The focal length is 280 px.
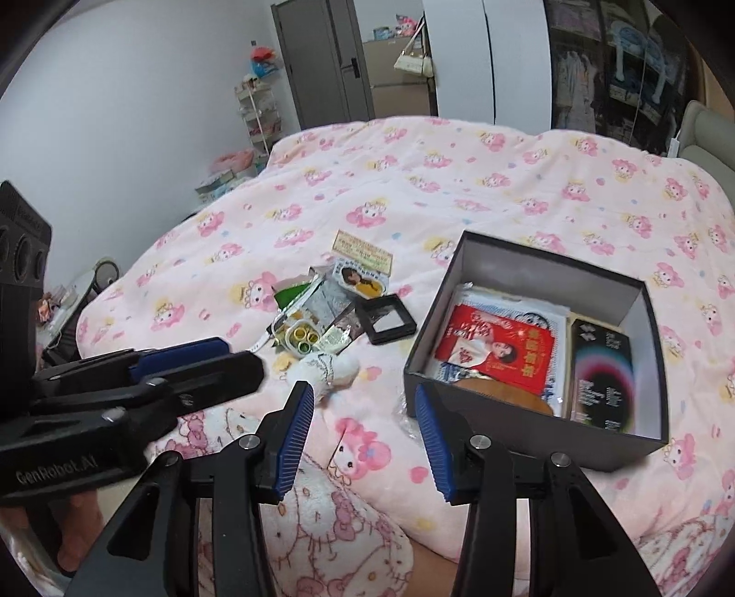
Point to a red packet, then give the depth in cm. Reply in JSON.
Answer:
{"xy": [498, 347], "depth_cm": 30.8}

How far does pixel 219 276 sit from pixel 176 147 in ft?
6.351

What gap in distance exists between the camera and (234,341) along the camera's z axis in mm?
425

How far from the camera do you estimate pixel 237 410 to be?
311mm

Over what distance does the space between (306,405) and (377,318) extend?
32.0cm

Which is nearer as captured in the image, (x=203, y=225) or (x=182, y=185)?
(x=203, y=225)

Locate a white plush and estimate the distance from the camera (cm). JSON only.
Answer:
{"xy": [328, 367], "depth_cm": 33.8}

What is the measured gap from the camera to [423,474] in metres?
0.240

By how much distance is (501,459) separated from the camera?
0.214ft

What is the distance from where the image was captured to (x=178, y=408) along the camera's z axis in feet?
0.275

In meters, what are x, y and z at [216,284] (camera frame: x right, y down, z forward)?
(-0.288, -0.058, 0.497)

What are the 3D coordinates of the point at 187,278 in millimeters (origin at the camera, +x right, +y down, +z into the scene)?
(-378, -76, 520)

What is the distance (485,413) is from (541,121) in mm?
1911

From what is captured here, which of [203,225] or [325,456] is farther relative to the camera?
[203,225]

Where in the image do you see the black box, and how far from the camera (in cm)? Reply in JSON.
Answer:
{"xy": [528, 416], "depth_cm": 20.0}

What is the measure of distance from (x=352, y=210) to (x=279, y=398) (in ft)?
1.402

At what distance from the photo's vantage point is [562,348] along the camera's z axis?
0.289m

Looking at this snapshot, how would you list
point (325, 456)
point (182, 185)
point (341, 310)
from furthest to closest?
point (182, 185)
point (341, 310)
point (325, 456)

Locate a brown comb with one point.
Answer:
[505,393]

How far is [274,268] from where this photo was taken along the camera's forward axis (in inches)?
20.02

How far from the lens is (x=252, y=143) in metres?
2.080

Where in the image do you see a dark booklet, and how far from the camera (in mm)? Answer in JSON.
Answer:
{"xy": [601, 372], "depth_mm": 252}
